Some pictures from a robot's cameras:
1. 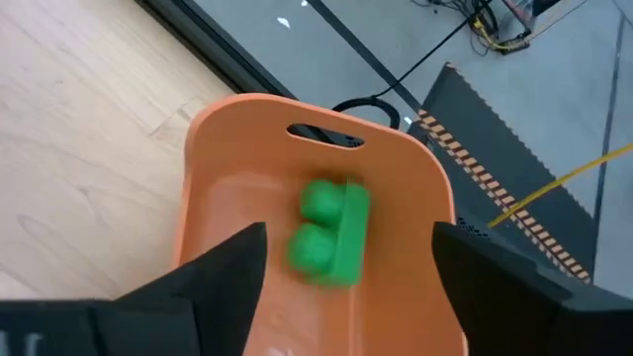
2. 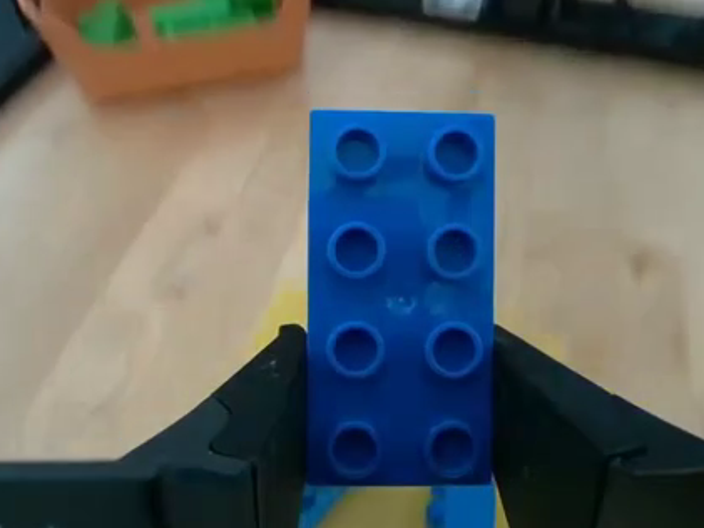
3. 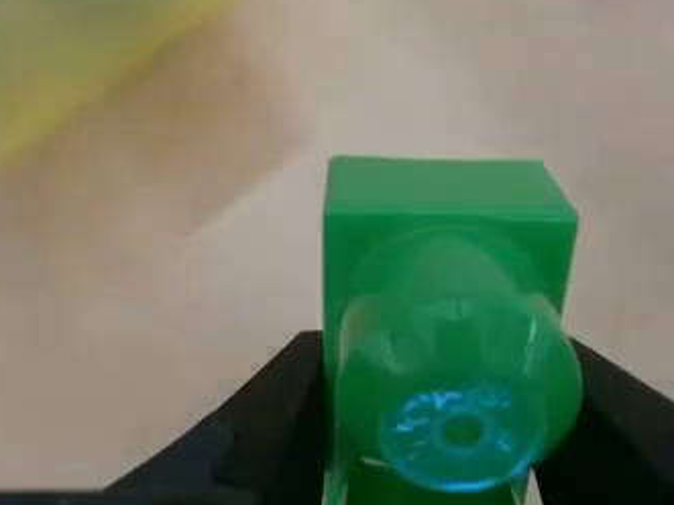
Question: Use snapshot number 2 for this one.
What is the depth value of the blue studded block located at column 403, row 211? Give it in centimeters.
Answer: 10

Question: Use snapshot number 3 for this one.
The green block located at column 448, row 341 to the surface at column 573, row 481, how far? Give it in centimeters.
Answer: 3

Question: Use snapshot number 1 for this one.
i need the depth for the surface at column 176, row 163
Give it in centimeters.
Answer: 19

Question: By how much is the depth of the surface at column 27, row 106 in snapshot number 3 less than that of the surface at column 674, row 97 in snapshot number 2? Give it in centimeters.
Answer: 24

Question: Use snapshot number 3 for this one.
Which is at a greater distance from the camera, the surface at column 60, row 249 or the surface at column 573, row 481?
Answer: surface at column 60, row 249

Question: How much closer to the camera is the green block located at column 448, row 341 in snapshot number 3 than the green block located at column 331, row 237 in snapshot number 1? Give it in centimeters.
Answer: 12

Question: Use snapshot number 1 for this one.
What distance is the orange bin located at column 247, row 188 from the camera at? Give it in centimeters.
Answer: 20

